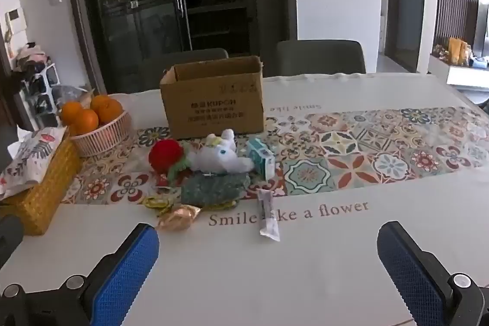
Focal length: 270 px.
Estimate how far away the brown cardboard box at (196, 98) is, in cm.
62.2
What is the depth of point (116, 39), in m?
1.650
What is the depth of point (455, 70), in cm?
217.7
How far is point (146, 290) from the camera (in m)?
0.324
